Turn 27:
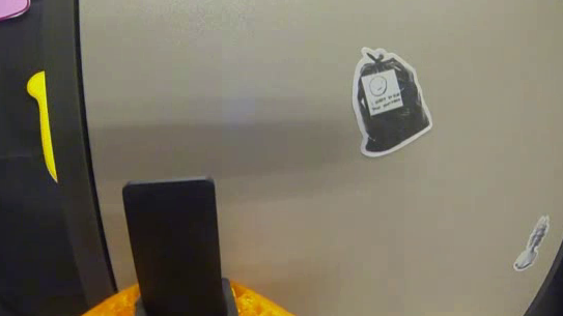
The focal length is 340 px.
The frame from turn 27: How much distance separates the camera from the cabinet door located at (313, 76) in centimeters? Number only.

13.4

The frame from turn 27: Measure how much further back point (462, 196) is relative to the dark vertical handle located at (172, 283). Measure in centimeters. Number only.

6.6

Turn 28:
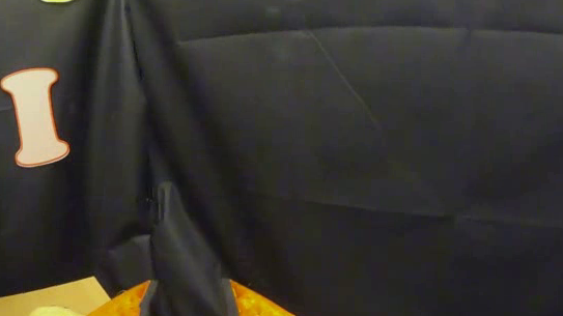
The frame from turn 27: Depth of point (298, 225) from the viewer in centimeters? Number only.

14.6

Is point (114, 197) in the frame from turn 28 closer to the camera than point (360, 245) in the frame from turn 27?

Nope.

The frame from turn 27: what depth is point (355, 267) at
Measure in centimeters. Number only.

16.1

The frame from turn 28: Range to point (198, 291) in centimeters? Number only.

90.2

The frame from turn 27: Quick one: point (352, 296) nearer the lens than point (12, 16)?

Yep.

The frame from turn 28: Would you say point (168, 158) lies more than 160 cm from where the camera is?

Nope.

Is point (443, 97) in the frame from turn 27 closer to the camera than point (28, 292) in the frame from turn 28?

Yep.

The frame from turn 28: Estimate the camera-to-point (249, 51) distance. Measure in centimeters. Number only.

65.9

